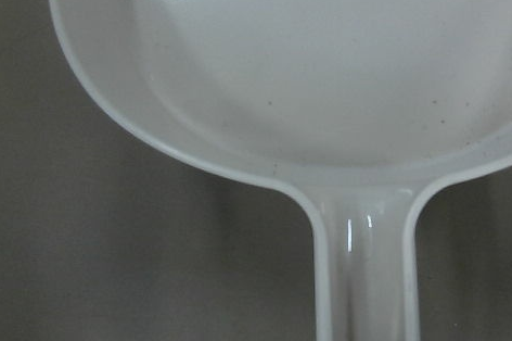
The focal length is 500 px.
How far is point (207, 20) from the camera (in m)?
0.21
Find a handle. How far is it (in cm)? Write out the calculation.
Location: (367, 316)
Edge pixels: (317, 330), (419, 329)
Span in the image = sqrt((419 - 317)^2 + (330 - 329)^2) = 102 px
Physical span ≈ 2.9 cm
Depth = focal length * physical span / span in the image = 500 * 2.9 / 102 = 14.2 cm
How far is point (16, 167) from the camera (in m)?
0.25
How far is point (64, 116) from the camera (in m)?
0.25
